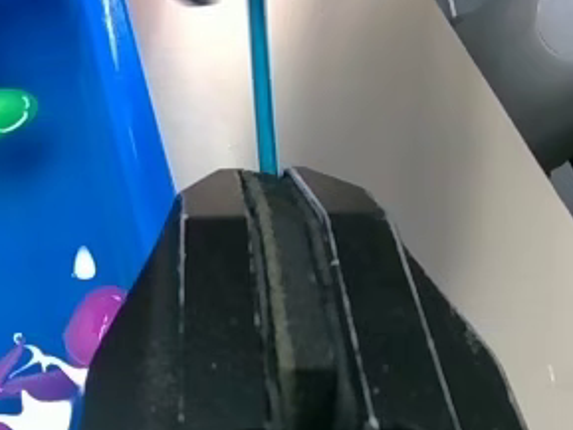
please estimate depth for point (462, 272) 25.1 cm.
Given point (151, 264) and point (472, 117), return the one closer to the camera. Point (151, 264).
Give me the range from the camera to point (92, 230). 21.7 cm.
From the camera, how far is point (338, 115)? 27.9 cm.
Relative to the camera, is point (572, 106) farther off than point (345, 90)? Yes.
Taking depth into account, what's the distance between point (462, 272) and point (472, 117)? 6.4 cm.
